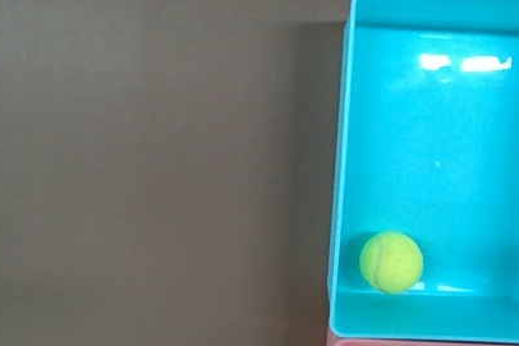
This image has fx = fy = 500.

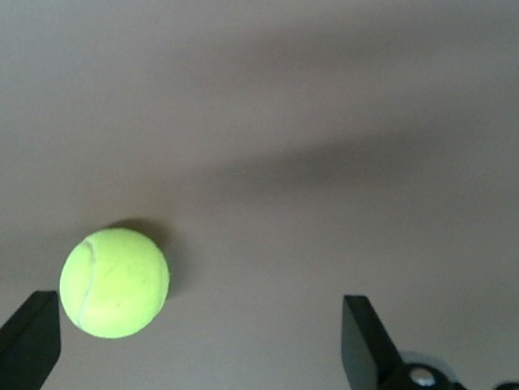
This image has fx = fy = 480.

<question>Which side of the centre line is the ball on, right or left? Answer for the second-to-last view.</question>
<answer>right</answer>
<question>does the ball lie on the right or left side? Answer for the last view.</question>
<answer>left</answer>
